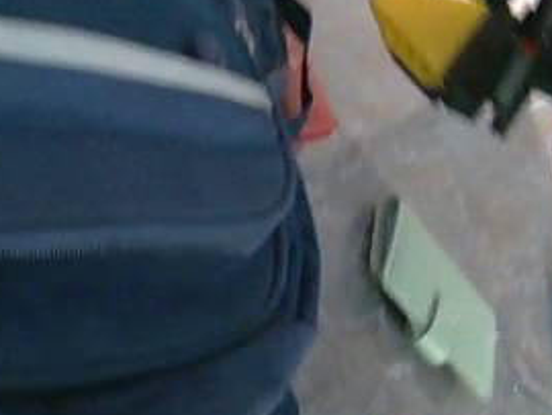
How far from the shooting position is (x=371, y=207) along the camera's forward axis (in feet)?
1.64

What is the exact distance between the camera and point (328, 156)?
1.593 ft

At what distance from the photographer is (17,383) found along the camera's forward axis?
195 mm

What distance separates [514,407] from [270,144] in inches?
12.56

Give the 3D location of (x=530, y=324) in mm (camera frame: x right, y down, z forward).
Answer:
(178, 82, 617)

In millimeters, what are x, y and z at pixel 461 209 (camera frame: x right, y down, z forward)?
(129, 1, 604)

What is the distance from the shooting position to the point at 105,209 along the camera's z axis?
222 mm

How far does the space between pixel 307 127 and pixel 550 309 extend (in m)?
0.30

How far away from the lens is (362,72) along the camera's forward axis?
1.874 ft

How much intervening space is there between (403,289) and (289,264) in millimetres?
169

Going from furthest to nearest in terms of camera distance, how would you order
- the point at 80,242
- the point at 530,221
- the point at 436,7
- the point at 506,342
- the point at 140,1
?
the point at 530,221 > the point at 506,342 > the point at 436,7 > the point at 140,1 > the point at 80,242

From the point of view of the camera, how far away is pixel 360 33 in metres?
0.59

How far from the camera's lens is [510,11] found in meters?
0.39

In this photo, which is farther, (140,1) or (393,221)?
(393,221)

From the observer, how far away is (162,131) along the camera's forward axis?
253 mm

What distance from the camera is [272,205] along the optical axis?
285mm

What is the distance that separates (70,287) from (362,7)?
0.46 metres

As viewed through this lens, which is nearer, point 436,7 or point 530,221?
point 436,7

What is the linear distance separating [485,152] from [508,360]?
0.19 m

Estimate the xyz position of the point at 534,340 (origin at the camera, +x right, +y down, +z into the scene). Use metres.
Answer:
(0.179, 0.093, 0.611)

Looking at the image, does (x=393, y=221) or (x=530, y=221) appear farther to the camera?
(x=530, y=221)

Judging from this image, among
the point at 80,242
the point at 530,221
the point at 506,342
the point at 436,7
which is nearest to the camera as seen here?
the point at 80,242

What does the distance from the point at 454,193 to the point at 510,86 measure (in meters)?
0.21
